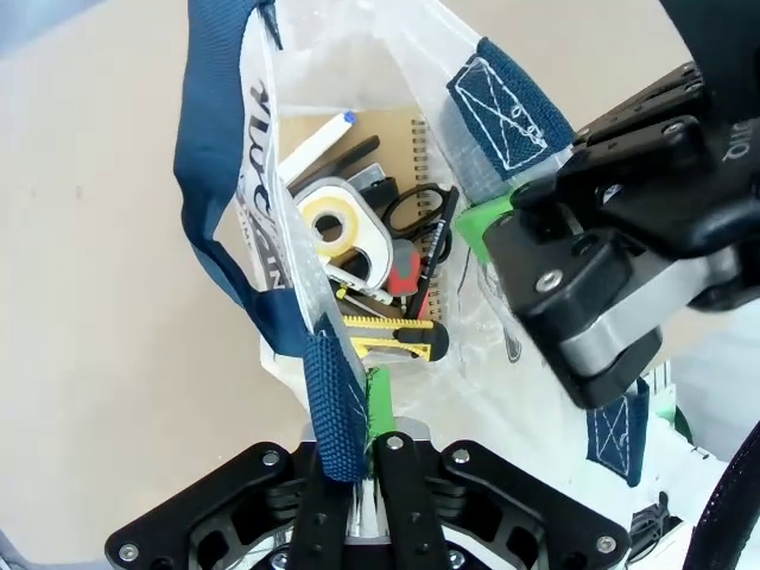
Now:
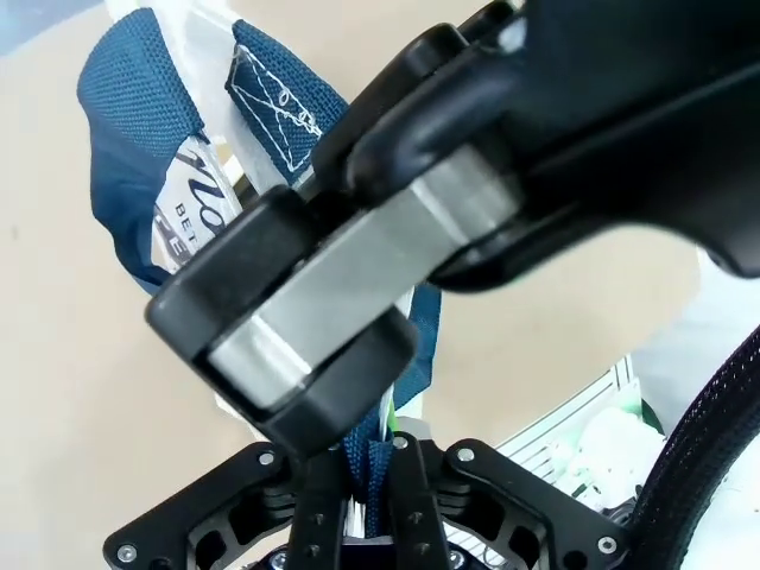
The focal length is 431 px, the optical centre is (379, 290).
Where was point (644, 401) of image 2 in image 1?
[678, 408]
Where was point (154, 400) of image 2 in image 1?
[207, 353]
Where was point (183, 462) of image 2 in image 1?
[228, 415]
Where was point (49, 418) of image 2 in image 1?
[98, 362]
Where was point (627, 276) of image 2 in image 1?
hidden
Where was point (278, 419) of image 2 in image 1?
moved
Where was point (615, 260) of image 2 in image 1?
hidden
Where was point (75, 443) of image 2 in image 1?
[122, 388]
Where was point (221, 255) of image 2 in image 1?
moved
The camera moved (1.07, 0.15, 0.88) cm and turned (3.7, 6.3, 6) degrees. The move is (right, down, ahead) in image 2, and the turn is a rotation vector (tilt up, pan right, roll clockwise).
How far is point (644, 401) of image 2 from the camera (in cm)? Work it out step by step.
In image 1: (678, 408)
Lens distortion: too large to triangulate
Depth by eye ~ 73.5 cm
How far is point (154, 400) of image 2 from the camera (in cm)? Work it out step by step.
In image 1: (207, 353)
Lens distortion: too large to triangulate
Depth by eye ~ 34.7 cm
